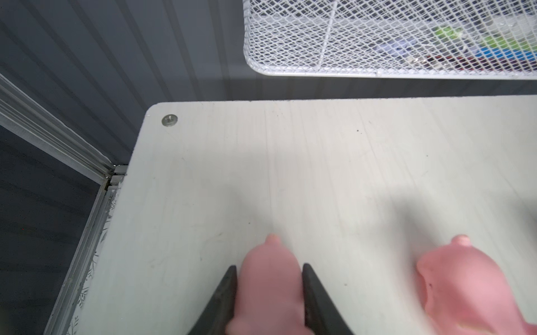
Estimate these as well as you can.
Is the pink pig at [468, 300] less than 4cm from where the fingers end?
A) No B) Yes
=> A
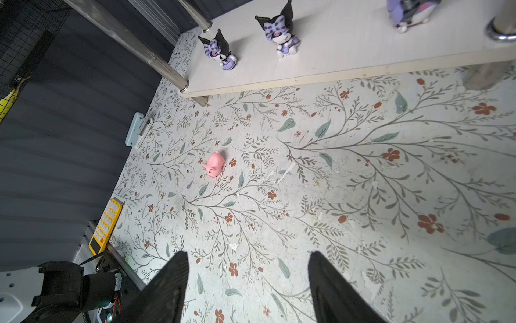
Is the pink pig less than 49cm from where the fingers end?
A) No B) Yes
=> B
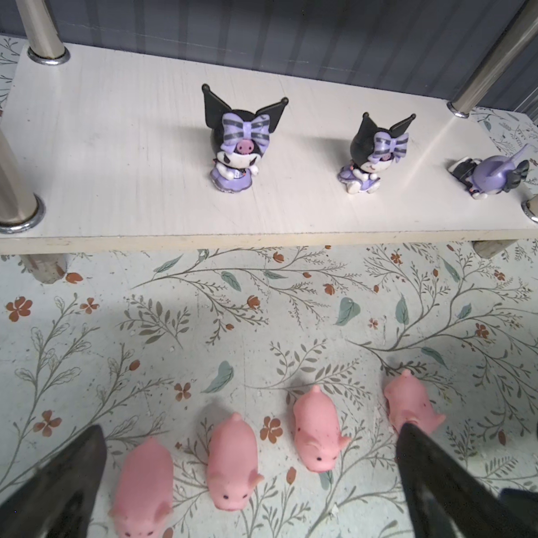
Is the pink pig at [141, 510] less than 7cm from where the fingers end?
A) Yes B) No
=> B
